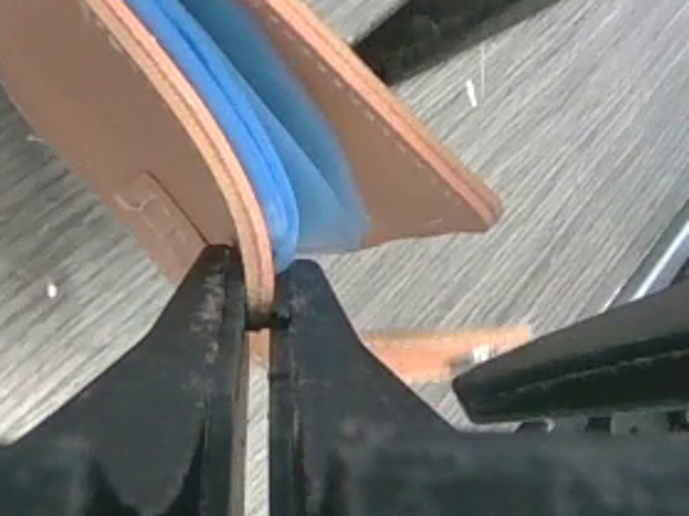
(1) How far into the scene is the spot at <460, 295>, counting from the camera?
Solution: The spot at <460, 295> sits about 32.8cm away.
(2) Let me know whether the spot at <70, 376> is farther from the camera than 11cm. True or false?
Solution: true
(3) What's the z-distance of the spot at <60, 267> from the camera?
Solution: Depth: 23.3cm.
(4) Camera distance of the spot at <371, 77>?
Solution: That's 13.6cm.
